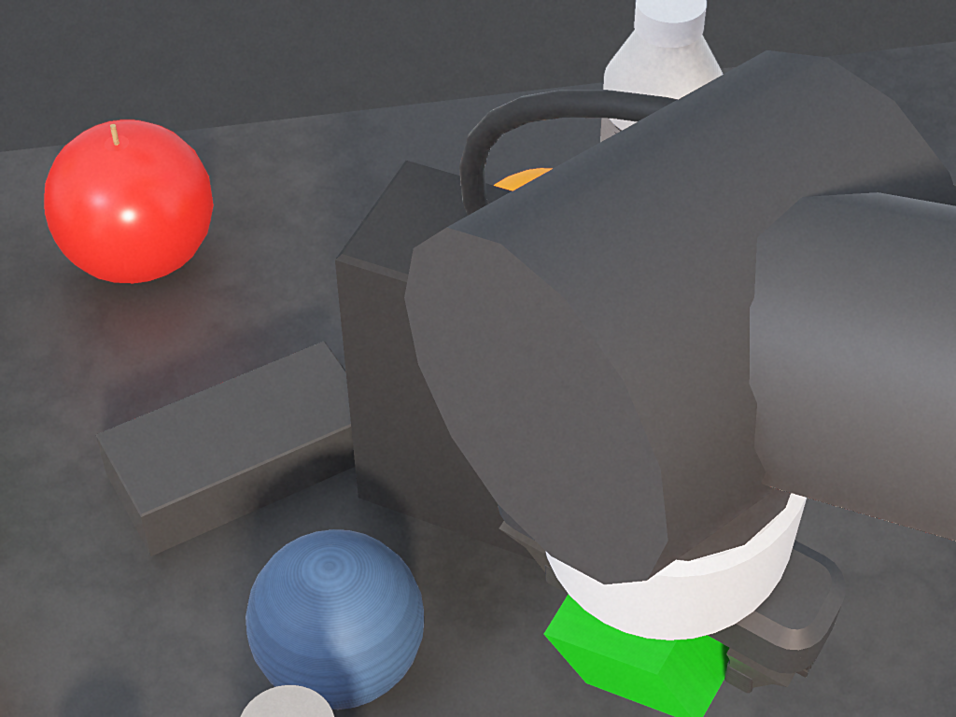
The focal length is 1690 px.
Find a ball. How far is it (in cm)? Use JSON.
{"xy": [335, 617], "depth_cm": 60.2}
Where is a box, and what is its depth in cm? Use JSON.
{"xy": [231, 447], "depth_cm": 69.9}
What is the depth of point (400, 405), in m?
0.655
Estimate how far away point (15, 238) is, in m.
0.826
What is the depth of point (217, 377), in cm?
76.3
